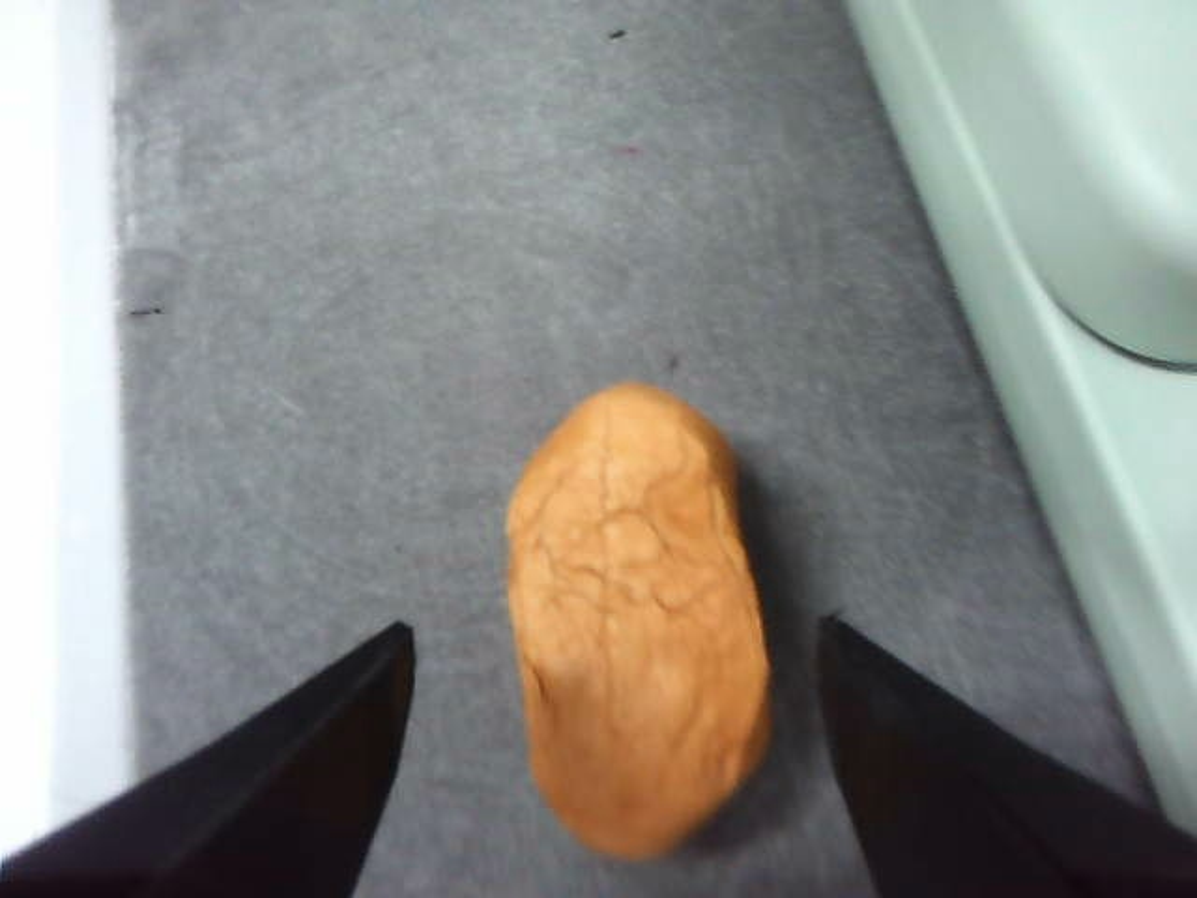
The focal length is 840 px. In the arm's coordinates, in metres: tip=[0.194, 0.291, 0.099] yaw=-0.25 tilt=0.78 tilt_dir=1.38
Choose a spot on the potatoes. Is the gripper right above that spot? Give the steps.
Potatoes: at (636, 610)
Where the gripper would land: (626, 677)
Offset right in the picture ≈ 0.002 m
Offset up in the picture ≈ 0.012 m
Picture right, in the arm's axes = (cos(yaw), sin(yaw)) = (cos(-0.25), sin(-0.25)) = (0.969, -0.247)
Picture up, in the arm's axes = (-sin(yaw), cos(yaw)) = (0.247, 0.969)
Move = offset right × picture right + offset up × picture up = 0.002 × (0.969, -0.247) + 0.012 × (0.247, 0.969) = (0.005, 0.011) m
New position = tip + move = (0.194, 0.291) + (0.005, 0.011) = (0.199, 0.302) m
Distance to move = √(0.005² + 0.011²) = 0.012 m
Lined up (within 0.02 m)? 0.012 < 0.02, so yes
